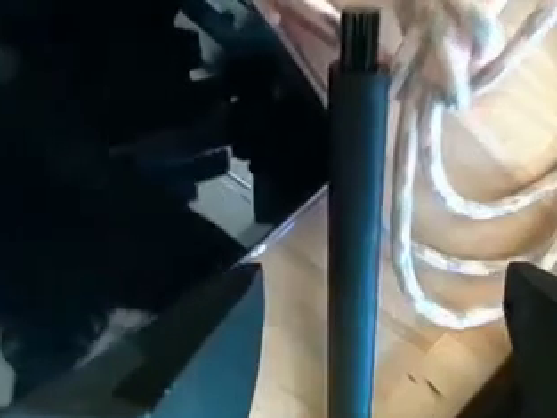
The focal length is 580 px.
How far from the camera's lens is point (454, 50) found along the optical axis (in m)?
0.097

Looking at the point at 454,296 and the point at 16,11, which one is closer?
the point at 16,11

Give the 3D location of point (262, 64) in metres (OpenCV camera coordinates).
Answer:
(-0.003, -0.025, 0.101)

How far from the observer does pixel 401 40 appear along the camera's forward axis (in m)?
0.106

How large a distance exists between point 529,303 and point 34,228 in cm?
8.3

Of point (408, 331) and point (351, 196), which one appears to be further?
point (408, 331)

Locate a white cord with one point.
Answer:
(550,70)

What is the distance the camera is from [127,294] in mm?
110

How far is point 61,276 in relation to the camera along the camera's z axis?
0.345 ft

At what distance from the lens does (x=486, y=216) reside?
12.9cm

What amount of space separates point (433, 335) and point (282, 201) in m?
0.064

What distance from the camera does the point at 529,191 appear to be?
0.130m

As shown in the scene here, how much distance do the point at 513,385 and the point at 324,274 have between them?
0.219 feet

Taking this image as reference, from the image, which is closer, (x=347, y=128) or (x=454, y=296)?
(x=347, y=128)

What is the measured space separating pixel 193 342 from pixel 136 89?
0.045 metres

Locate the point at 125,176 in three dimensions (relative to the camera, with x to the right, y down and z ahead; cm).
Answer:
(-2.6, -0.5, 10.1)

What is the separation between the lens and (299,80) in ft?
0.340

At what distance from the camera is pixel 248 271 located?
10.0 cm
